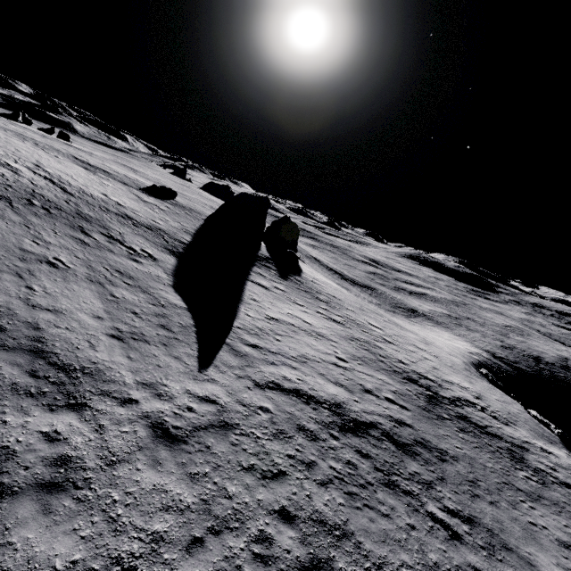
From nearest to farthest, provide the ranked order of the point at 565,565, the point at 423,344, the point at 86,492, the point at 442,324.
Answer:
the point at 86,492 < the point at 565,565 < the point at 423,344 < the point at 442,324

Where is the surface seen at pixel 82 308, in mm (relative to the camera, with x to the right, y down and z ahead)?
(-7676, 860, 10797)

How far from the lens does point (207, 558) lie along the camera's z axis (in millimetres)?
5734

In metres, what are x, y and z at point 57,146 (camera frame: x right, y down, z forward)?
(-29.74, -18.10, 37.25)

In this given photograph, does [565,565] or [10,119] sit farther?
[10,119]

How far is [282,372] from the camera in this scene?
13078mm

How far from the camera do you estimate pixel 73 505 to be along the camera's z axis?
5.62m

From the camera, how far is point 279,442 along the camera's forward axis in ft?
30.2

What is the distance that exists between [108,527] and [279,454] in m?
4.60

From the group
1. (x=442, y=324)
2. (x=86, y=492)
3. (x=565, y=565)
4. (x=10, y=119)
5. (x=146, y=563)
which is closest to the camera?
(x=146, y=563)

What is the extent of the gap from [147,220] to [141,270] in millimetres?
10401

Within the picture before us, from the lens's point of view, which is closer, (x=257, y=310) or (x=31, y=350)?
(x=31, y=350)

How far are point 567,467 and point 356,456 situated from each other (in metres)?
15.5

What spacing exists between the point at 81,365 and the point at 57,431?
7.59 ft

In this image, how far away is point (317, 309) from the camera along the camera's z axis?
23.8 metres

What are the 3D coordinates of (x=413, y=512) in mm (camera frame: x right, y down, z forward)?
(3973, 7046, 8859)

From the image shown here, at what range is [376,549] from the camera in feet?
24.1

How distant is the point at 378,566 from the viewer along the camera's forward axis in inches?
275

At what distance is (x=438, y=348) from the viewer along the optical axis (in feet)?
105

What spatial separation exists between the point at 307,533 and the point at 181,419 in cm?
445

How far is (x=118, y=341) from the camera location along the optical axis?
1027cm

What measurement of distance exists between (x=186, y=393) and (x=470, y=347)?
229 ft
